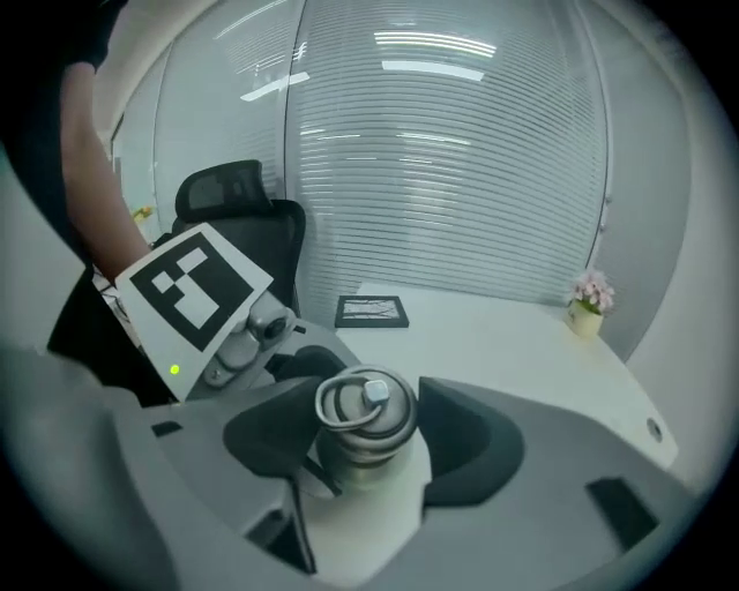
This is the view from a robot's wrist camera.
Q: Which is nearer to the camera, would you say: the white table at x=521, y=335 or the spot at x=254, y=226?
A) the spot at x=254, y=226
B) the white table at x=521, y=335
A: B
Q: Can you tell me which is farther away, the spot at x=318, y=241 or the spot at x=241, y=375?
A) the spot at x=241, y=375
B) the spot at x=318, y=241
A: B
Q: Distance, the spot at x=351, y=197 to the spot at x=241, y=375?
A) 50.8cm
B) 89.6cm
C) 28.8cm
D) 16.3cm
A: A
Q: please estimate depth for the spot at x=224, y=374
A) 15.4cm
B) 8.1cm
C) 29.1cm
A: B
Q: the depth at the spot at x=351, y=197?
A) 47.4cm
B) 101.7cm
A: A
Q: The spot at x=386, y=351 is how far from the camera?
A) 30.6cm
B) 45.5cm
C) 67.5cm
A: A
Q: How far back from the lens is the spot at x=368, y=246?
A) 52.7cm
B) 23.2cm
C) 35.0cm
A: A
